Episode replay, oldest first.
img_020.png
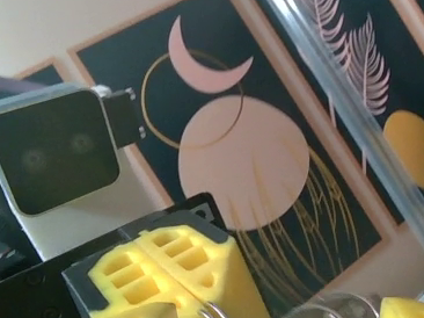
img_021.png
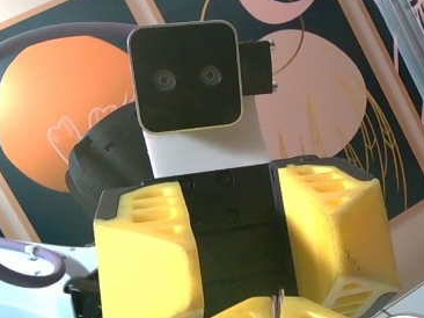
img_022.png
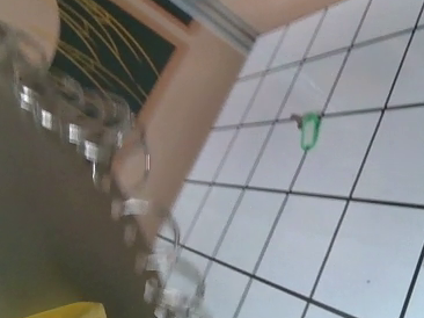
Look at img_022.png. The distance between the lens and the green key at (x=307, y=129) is 543 mm.
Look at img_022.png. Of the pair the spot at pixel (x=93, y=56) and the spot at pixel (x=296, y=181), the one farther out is the spot at pixel (x=93, y=56).
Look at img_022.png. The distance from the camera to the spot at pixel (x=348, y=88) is 514 mm.
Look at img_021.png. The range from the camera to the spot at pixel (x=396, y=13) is 818 mm.
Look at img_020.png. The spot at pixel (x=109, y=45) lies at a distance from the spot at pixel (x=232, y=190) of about 341 mm.
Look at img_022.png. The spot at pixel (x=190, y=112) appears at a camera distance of 857 mm.
